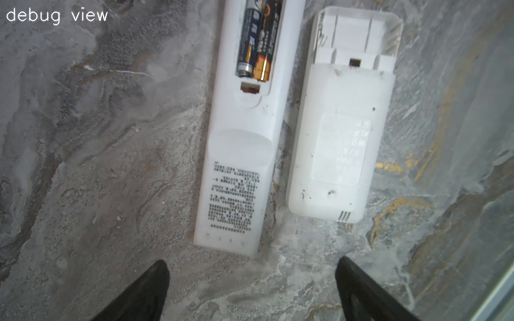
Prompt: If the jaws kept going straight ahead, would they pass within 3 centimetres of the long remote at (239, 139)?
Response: Nope.

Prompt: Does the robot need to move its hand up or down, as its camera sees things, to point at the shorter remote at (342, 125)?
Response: Up.

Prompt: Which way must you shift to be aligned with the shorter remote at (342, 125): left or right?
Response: Right.

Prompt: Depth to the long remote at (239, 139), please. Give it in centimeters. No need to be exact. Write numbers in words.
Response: Twelve centimetres.

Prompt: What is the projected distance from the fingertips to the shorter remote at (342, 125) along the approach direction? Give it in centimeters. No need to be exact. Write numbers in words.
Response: Five centimetres.

